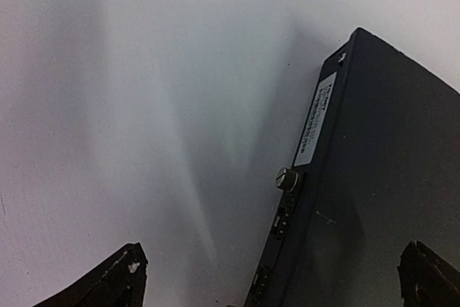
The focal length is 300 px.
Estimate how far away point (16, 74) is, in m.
0.120
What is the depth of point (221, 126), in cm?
15.2
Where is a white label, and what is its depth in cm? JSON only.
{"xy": [304, 147], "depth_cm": 14.7}
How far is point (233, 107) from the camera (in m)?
0.157
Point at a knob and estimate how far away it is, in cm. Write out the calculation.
Location: (288, 178)
Edges: (282, 190), (293, 169)
Span in the image = sqrt((293 - 282)^2 + (190 - 169)^2) = 24 px
True span: about 1.0 cm
Depth = focal length * true span / span in the image = 300 * 1.0 / 24 = 12.5 cm
